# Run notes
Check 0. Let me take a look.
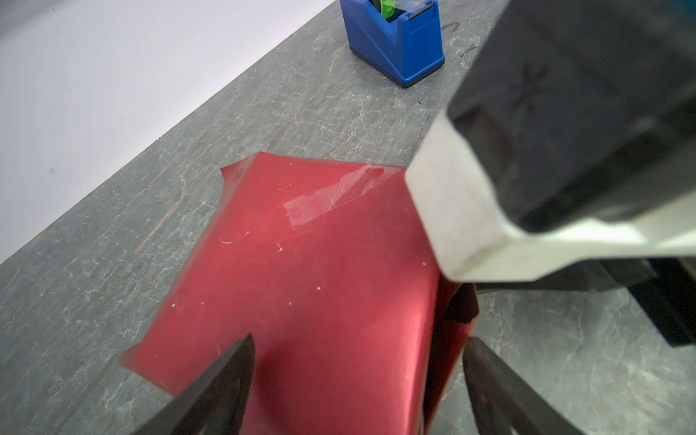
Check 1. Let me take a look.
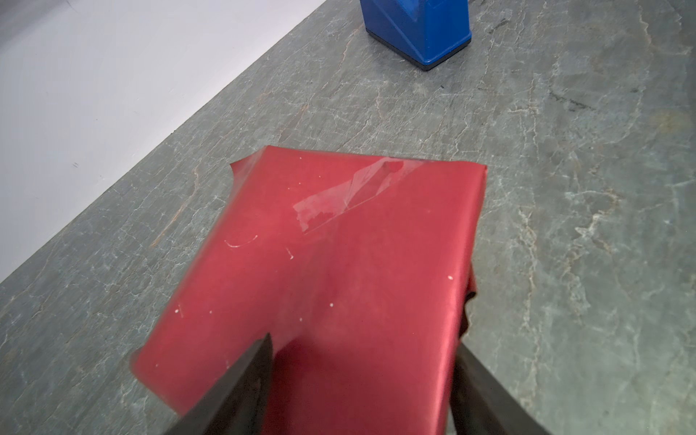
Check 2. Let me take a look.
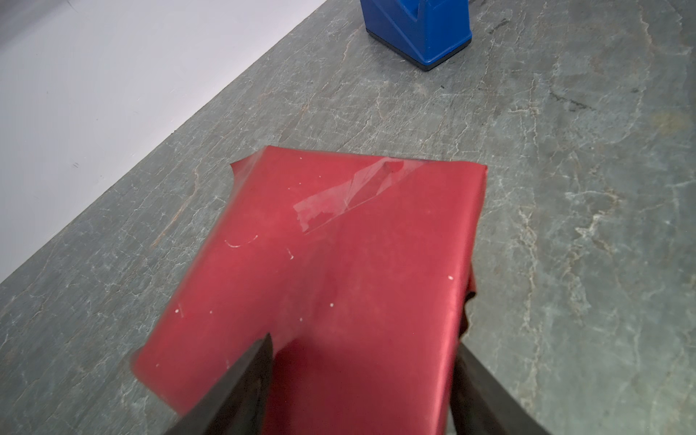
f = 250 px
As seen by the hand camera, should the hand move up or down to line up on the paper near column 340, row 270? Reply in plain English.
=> Up, as the camera sees it.
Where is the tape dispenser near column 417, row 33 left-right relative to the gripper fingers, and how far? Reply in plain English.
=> Something like 7.3 cm to the right.
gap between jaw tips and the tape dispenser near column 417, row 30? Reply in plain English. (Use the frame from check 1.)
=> The tape dispenser near column 417, row 30 is 29.0 cm away.
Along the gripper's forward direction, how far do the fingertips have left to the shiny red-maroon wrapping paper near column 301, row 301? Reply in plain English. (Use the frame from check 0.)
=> 2.2 cm from the fingertips.
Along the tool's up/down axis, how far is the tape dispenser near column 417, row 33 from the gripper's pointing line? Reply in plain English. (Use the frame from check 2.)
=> Should be 13.1 cm up.
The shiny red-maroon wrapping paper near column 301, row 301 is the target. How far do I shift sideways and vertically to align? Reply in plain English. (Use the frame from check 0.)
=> 2.2 cm to the left and 0.5 cm up, roughly.
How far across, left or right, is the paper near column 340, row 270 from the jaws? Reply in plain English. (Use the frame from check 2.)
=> 0.4 cm to the left.
